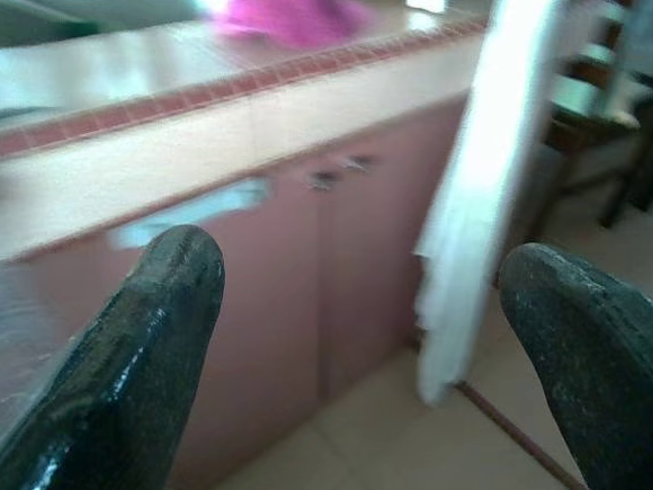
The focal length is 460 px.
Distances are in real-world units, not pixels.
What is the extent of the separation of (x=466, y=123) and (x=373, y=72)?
0.215m

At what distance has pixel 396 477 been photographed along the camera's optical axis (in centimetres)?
90.0

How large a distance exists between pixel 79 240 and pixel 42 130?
3.63 inches

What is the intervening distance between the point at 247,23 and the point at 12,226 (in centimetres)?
25.6

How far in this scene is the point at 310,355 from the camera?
0.824 meters

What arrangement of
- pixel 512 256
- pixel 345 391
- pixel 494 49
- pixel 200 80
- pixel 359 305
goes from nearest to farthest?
pixel 512 256 → pixel 200 80 → pixel 494 49 → pixel 359 305 → pixel 345 391

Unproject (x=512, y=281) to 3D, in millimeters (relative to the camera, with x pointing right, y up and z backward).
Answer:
(40, -8, -96)

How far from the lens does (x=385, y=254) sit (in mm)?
798

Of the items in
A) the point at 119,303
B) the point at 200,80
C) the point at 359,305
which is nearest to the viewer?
the point at 119,303

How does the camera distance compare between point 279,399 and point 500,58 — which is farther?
point 279,399

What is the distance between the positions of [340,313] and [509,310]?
723mm

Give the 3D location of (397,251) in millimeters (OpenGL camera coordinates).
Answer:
(129, -12, -817)

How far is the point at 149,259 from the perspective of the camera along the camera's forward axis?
83mm

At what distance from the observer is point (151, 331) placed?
0.214 feet

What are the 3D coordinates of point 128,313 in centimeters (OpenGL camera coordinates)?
(-2.9, -1.0, -6.7)

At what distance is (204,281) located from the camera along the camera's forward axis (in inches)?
3.47

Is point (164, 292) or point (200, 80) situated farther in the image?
point (200, 80)

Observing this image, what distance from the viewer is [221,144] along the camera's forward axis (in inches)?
15.46

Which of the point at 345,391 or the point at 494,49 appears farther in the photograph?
the point at 345,391

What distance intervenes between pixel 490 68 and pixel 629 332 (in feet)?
1.807

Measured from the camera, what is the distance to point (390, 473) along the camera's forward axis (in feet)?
2.965

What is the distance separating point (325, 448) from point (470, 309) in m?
0.426

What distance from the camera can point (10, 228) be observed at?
312mm
